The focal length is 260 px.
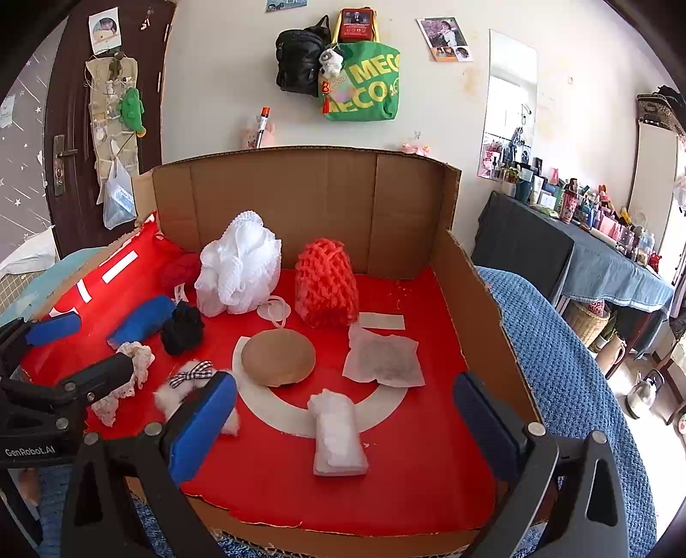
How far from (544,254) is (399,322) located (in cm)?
80.2

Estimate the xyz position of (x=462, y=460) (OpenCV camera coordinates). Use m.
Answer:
(0.069, 0.095, 0.120)

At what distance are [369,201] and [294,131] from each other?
42.51 inches

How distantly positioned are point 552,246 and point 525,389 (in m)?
0.859

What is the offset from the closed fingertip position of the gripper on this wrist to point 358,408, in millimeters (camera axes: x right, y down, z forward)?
(8, 35, 29)

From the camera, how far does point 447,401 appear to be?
0.155 metres

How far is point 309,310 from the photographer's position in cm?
21.2

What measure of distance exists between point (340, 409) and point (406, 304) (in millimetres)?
147

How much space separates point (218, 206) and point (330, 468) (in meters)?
0.279

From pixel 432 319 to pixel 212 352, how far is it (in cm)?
18.5

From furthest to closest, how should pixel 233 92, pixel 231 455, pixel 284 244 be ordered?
pixel 233 92 > pixel 284 244 > pixel 231 455

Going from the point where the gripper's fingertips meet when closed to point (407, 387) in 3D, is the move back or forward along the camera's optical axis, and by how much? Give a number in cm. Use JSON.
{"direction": "forward", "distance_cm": 4.4}

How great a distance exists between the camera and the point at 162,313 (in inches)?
8.08

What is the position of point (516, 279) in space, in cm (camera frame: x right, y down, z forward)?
(26.0, -2.8, 33.4)

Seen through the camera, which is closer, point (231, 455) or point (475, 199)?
point (231, 455)

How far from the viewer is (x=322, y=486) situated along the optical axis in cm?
11.3

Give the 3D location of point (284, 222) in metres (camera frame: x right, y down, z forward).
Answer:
(-0.065, -0.081, 0.271)

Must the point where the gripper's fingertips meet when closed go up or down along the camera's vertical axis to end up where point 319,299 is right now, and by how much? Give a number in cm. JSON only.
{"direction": "up", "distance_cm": 3.5}

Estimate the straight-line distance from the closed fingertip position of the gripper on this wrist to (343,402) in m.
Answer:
0.025

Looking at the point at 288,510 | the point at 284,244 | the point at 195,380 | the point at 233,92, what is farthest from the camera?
the point at 233,92

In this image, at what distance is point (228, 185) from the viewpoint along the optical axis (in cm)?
25.1

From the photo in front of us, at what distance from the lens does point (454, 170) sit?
0.198 metres

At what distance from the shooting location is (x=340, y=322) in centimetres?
21.5

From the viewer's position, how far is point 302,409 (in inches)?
6.09

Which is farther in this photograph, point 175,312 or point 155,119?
point 155,119

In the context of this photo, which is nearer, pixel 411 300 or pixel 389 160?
pixel 389 160

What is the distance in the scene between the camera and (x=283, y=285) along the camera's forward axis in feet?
0.894
